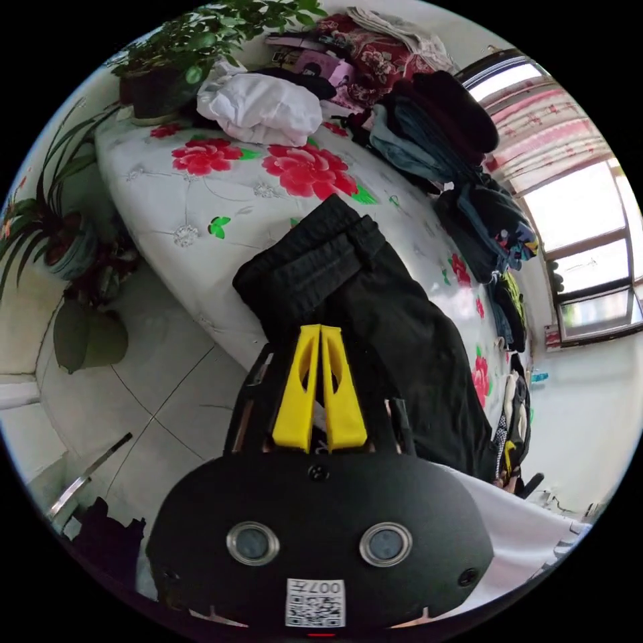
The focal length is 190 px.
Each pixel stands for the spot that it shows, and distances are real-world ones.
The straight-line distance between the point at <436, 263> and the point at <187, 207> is 558 millimeters.
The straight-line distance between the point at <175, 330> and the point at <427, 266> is 1127 millimeters.
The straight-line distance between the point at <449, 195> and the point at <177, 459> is 1722 millimeters.
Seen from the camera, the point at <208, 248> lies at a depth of 200 millimeters.
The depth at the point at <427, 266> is 417 millimeters.
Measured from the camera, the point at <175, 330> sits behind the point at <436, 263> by 363 millimeters.
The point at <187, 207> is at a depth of 189 millimeters.
